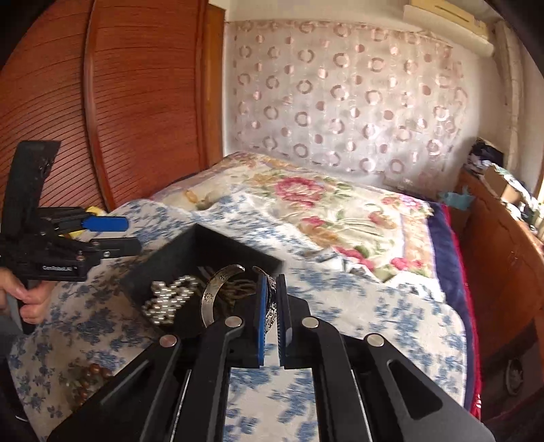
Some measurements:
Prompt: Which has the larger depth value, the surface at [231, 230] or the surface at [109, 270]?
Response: surface at [231, 230]

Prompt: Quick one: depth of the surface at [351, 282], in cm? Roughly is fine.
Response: 25

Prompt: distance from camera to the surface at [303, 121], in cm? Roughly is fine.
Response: 178

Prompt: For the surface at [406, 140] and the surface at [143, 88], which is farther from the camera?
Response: surface at [406, 140]

